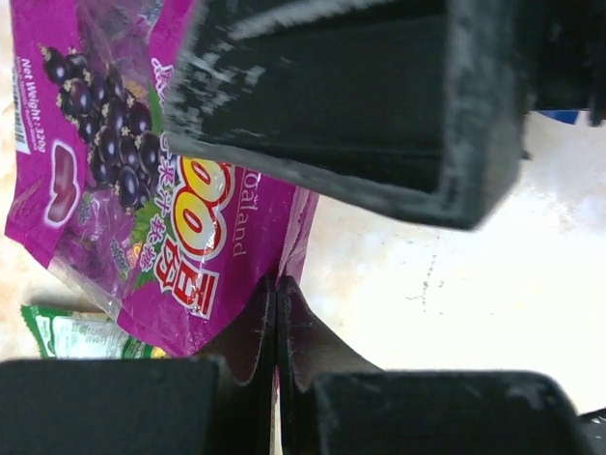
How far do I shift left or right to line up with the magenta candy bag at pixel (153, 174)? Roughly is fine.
4 cm left to line up with the magenta candy bag at pixel (153, 174).

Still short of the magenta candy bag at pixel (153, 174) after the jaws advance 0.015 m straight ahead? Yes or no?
Yes

